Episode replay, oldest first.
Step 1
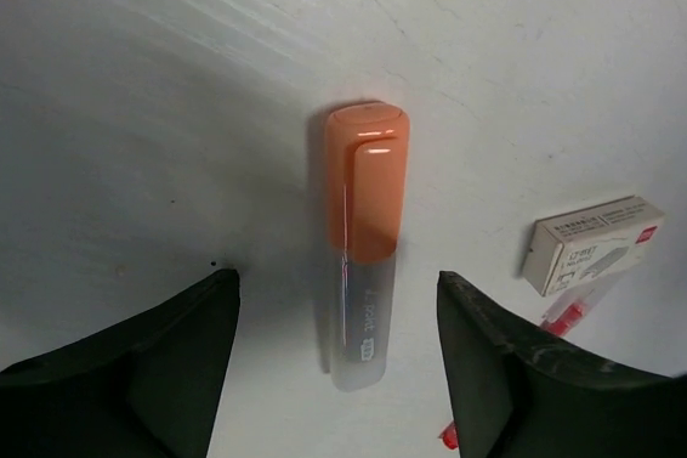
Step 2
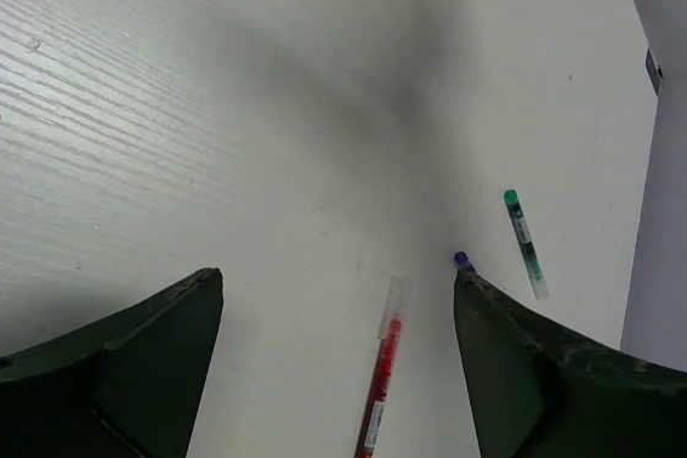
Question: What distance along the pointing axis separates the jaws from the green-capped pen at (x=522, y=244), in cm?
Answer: 19.6

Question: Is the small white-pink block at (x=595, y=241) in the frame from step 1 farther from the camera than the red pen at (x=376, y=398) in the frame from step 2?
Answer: no

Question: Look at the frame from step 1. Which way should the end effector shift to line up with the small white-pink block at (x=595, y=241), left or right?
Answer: right

